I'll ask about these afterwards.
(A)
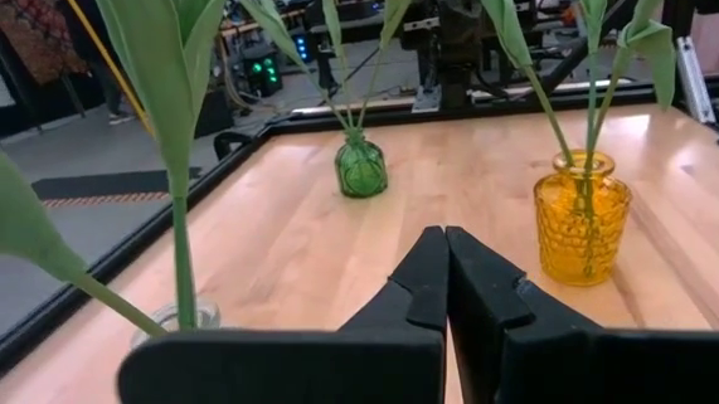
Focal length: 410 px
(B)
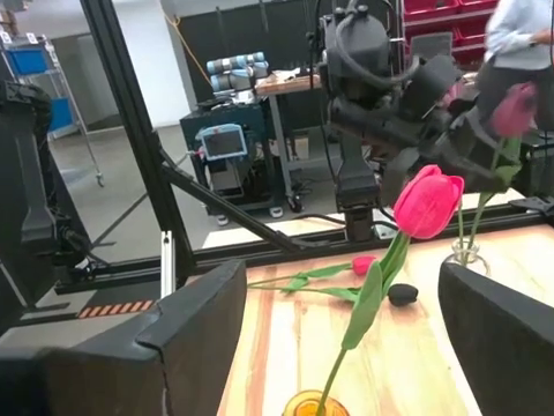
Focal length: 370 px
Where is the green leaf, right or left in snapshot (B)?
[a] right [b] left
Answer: [a]
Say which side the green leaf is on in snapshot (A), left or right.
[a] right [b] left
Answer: [a]
